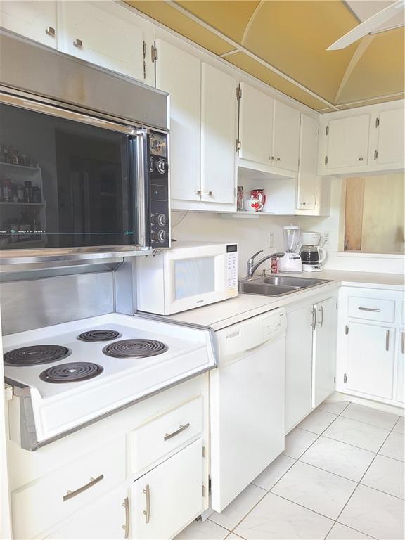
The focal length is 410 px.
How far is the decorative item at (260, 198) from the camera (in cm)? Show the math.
Edges: (256, 189), (261, 211)
Actual size: about 15.9 cm
Size in pixels = sqrt((261 - 256)^2 + (211 - 189)^2) = 23 px
Distance from the camera = focal length * actual size / size in pixels = 410 * 15.9 / 23 = 283.4 cm
